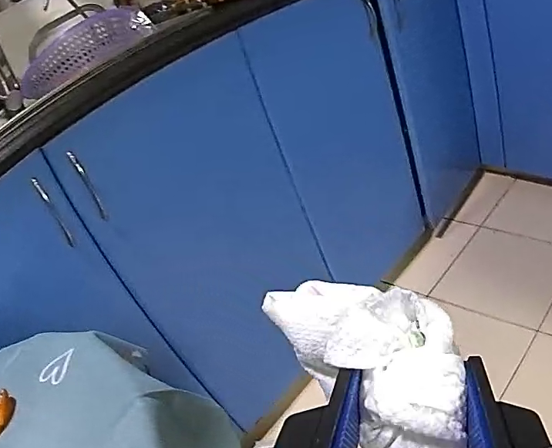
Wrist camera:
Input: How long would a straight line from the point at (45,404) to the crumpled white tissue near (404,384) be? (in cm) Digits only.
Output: 41.7
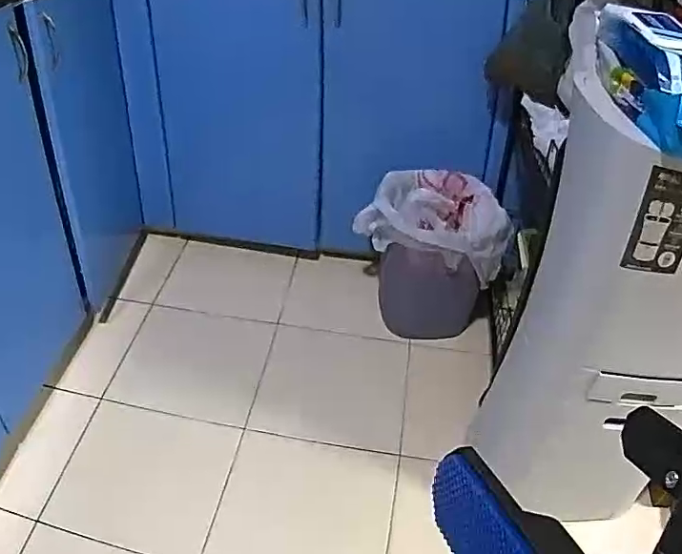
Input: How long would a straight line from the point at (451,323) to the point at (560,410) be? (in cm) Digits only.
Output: 49.5
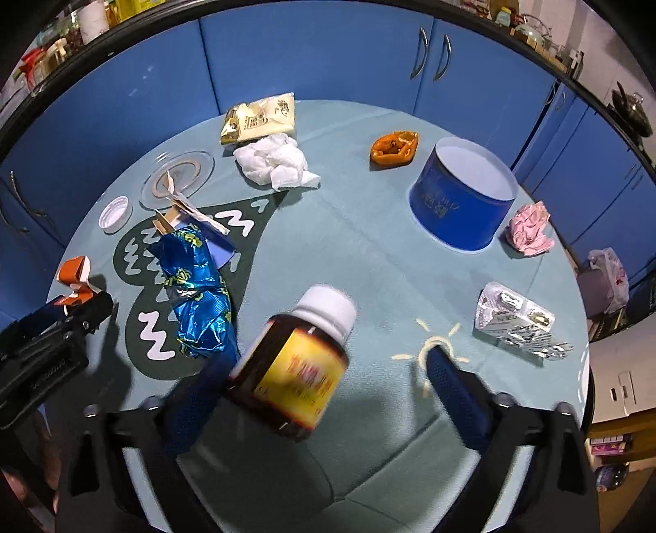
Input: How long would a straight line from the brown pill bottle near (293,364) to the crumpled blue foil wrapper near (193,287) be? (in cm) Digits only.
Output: 7.0
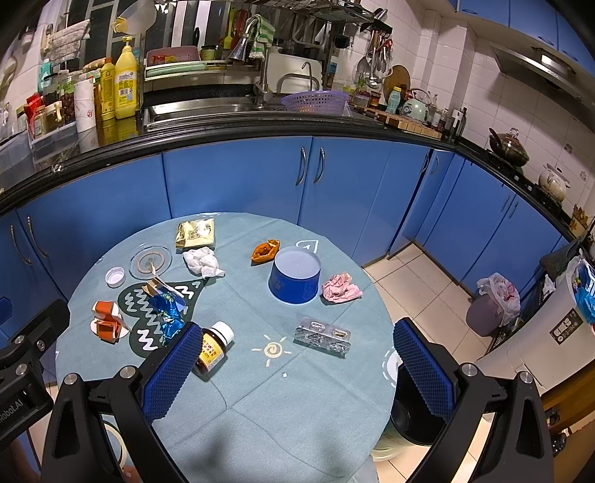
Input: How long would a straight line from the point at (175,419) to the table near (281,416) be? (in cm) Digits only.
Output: 12.6
